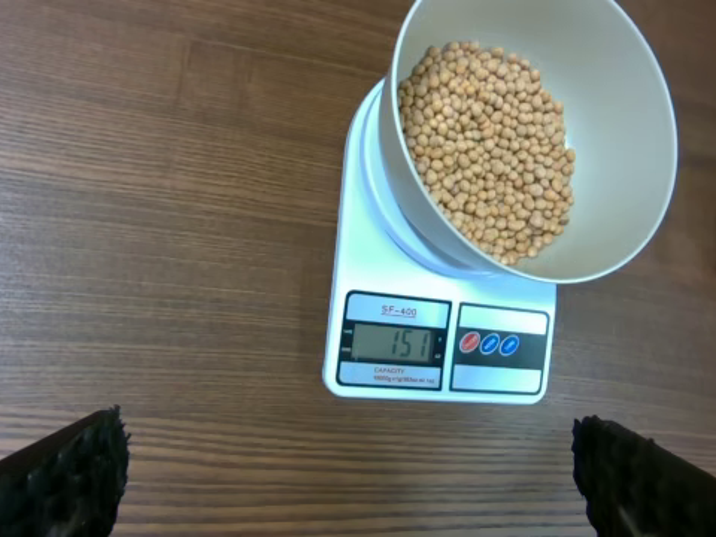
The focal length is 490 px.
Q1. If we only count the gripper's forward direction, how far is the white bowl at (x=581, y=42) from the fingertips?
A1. 9.4 inches

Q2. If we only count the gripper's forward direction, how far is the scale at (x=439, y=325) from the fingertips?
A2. 7.1 inches

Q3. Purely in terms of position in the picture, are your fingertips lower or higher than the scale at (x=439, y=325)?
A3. Lower

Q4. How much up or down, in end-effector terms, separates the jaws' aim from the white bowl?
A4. 2.7 inches up

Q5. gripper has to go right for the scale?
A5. Yes

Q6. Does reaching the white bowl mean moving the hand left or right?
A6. Right

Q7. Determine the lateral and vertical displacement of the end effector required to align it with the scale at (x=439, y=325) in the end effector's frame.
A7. 1.8 inches right, then 3.5 inches down

